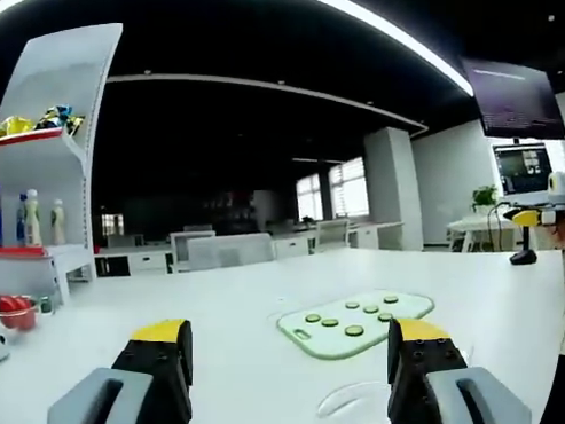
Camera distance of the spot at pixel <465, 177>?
Seen from the camera, the spot at pixel <465, 177> lies at a depth of 3748 mm.
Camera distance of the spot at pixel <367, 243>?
Seen from the camera, the spot at pixel <367, 243> lies at a depth of 3172 mm.
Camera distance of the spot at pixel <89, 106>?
Seen from the camera, the spot at pixel <89, 106> lies at a depth of 748 mm.
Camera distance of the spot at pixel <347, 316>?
Seen from the camera, the spot at pixel <347, 316> lies at a depth of 415 mm.
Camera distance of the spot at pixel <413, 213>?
Seen from the camera, the spot at pixel <413, 213> lies at a depth of 4179 mm.
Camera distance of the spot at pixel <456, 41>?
Seen from the camera, the spot at pixel <456, 41> lies at a depth of 1796 mm.
